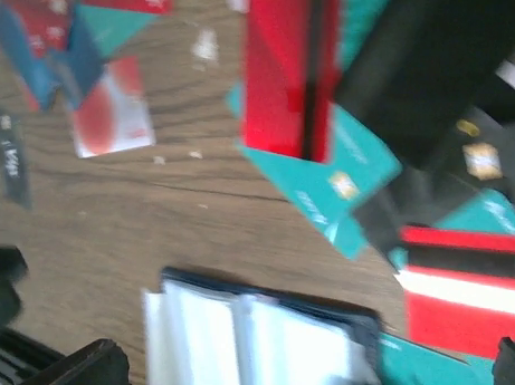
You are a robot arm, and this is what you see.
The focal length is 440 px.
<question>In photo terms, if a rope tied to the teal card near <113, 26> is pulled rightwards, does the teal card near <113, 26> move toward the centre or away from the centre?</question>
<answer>toward the centre</answer>
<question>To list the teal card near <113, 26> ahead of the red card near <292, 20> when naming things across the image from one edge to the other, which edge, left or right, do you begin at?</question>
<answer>left</answer>
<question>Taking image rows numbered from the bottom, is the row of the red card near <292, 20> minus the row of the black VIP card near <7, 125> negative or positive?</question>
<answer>positive</answer>
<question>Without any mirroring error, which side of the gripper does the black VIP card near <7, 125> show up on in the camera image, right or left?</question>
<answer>left</answer>
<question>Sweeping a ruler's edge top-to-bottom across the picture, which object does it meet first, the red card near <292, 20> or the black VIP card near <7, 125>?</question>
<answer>the red card</answer>
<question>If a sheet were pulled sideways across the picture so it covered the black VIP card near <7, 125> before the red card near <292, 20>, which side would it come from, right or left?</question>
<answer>left</answer>
